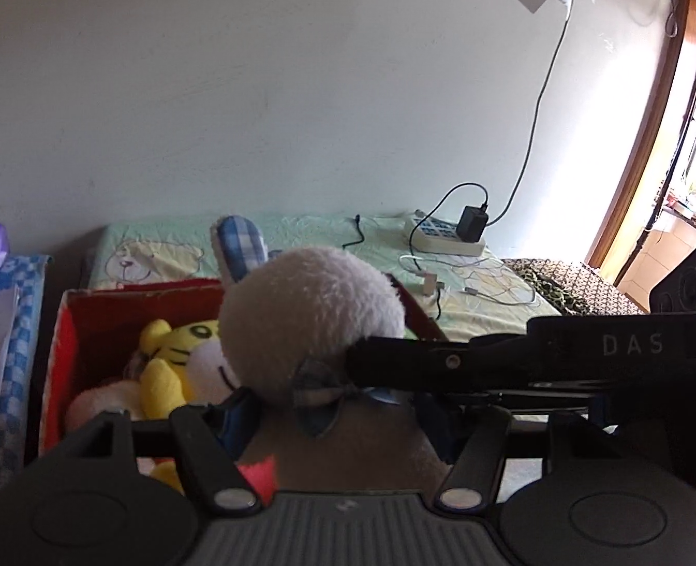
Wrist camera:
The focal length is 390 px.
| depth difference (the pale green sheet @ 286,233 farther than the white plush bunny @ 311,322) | 55.5 centimeters |
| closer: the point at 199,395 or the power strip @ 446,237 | the point at 199,395 |
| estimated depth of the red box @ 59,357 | 19.6 centimeters |
